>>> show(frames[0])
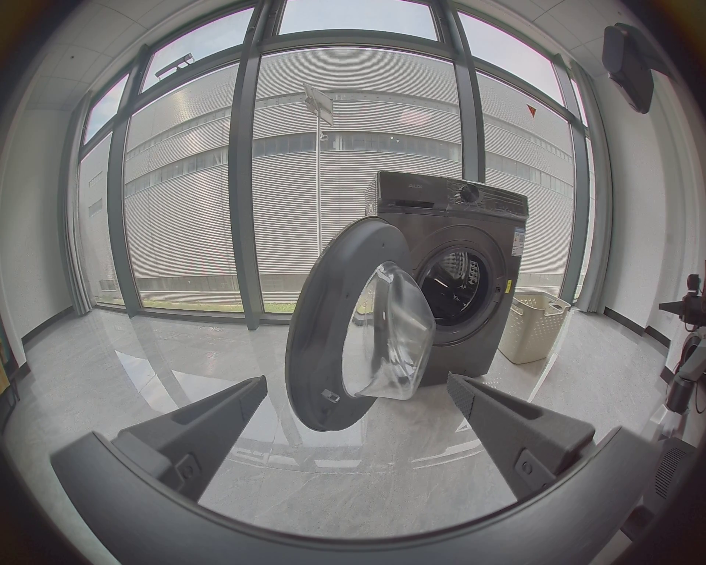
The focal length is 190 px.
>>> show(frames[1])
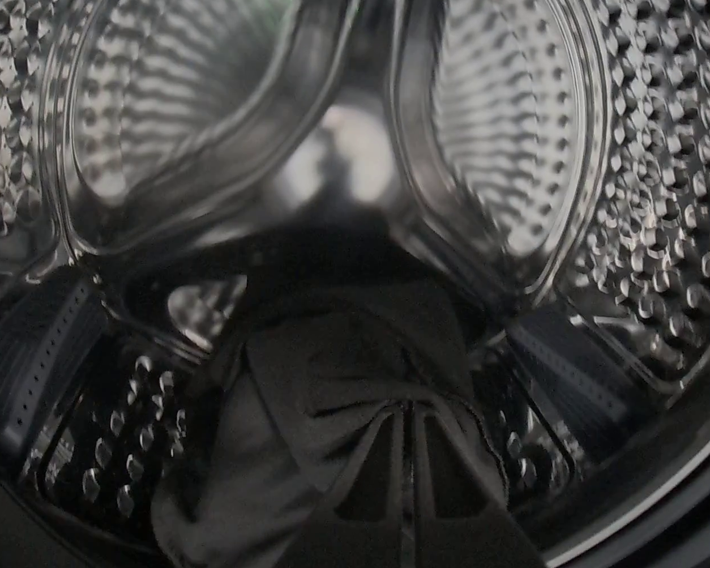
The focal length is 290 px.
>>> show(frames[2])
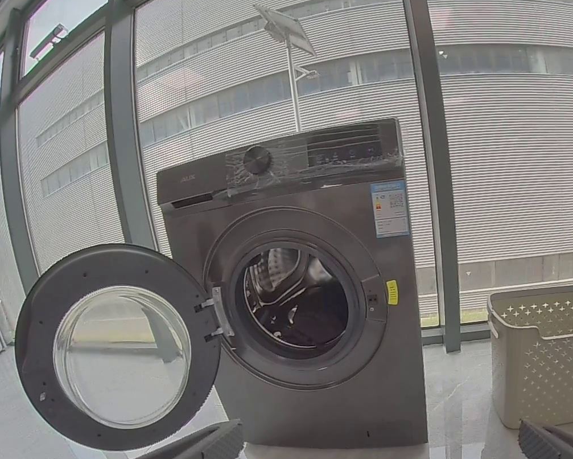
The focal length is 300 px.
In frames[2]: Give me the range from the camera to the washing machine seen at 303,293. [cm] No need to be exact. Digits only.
74

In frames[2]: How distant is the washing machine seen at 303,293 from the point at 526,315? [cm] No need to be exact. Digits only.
69

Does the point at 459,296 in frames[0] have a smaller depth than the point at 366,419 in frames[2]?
No.

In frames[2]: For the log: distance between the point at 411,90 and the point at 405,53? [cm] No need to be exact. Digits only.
17

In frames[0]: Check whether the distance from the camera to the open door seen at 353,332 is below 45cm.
Yes.

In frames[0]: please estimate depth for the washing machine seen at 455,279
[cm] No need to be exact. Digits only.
72

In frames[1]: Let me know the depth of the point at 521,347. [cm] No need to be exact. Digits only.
24

